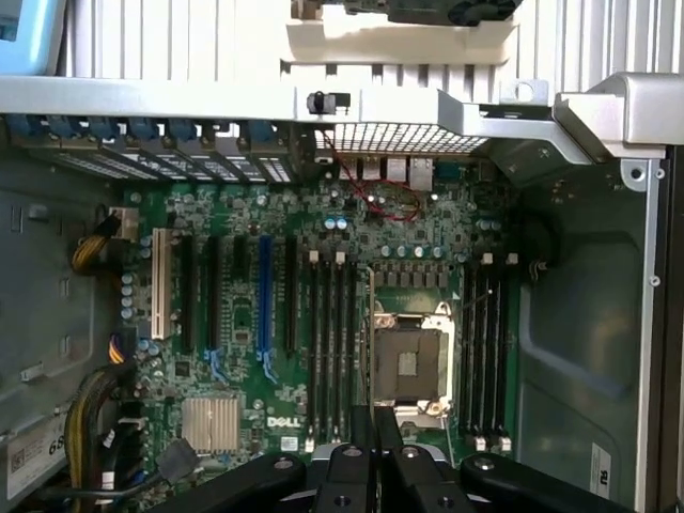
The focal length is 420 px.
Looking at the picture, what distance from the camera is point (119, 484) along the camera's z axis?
0.306 m

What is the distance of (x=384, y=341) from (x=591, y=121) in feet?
0.703

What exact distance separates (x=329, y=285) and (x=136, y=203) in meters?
0.170

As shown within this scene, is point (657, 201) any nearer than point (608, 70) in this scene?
Yes

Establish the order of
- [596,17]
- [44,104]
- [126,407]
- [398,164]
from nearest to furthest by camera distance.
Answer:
1. [44,104]
2. [398,164]
3. [126,407]
4. [596,17]

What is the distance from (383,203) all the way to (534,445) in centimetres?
22.1

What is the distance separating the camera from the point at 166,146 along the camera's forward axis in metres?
0.230

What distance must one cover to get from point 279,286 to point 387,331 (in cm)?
9.5

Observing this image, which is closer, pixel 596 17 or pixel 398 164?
pixel 398 164

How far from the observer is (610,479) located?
231mm

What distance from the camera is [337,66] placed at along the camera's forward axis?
35.8 centimetres

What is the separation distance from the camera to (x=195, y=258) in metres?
0.337

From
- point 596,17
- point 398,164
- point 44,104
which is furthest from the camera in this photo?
point 596,17

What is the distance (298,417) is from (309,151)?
212 millimetres

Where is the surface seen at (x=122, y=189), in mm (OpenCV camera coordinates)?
(-176, -58, 336)

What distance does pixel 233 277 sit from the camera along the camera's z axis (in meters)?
0.341

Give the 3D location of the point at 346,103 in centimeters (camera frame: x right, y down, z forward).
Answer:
(0.3, -7.2, 19.0)

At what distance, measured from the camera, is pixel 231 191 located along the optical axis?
0.340 m

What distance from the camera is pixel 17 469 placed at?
241mm

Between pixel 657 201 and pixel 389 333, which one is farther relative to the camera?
pixel 389 333

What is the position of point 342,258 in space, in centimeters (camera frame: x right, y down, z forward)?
(0.1, -0.3, 32.4)

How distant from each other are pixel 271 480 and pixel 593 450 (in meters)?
0.235

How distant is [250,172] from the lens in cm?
30.0
